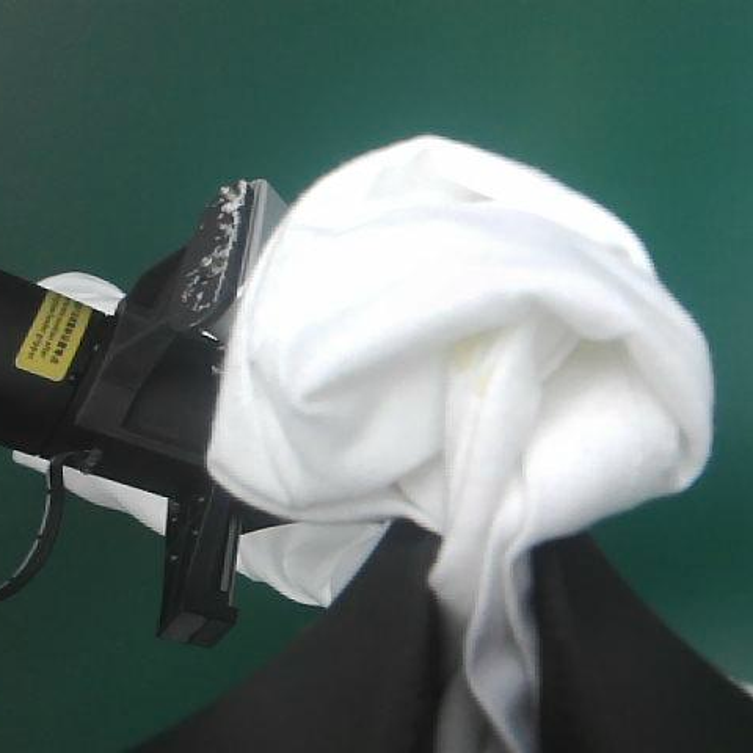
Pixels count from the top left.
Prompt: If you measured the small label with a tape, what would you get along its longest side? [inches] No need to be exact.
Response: roughly 1 inch

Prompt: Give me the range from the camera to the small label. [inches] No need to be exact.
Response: roughly 10 inches

